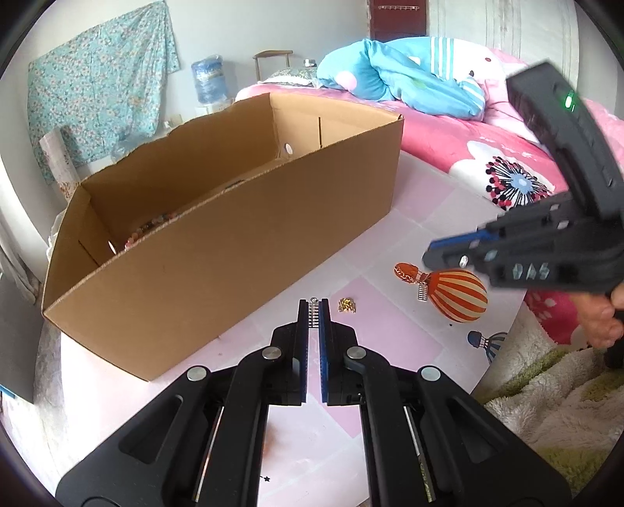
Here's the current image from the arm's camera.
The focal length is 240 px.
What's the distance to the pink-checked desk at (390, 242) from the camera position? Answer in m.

0.229 m

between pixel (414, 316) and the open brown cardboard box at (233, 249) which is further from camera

pixel (414, 316)

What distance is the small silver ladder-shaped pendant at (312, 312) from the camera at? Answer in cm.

10.8 cm

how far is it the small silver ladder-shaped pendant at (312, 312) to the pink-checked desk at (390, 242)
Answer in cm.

14.7 cm

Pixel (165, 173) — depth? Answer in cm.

25.5 cm

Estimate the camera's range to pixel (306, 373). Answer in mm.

73 mm

